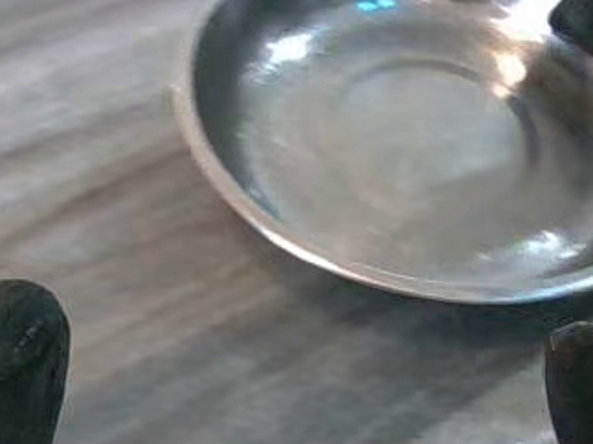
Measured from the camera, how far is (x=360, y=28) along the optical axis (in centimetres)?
28.5

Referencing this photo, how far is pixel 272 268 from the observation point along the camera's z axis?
20.6 cm

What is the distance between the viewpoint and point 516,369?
0.177m

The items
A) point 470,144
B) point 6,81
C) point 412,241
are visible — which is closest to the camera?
point 412,241

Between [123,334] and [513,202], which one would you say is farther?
[513,202]

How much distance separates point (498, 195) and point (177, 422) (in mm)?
119

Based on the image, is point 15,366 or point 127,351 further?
point 127,351

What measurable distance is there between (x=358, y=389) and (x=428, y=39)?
158mm

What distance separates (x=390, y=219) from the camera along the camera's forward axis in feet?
0.726

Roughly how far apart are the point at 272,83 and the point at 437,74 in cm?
6.1

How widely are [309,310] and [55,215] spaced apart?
0.294 ft

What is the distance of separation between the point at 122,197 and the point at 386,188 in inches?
3.25

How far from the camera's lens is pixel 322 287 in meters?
0.201

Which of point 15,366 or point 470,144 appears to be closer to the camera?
point 15,366

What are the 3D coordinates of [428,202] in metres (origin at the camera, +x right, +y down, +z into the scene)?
(0.039, -0.005, 0.227)

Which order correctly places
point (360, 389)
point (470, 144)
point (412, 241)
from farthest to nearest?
point (470, 144) → point (412, 241) → point (360, 389)

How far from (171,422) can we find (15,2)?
269mm

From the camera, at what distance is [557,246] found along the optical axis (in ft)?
0.686

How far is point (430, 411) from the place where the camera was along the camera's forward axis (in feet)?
0.554

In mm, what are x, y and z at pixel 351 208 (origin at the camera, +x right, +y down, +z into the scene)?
(16, -4, 225)

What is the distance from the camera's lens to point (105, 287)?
0.666 ft

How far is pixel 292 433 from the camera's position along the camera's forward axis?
0.165m

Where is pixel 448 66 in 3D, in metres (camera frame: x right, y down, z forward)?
(0.055, -0.056, 0.281)
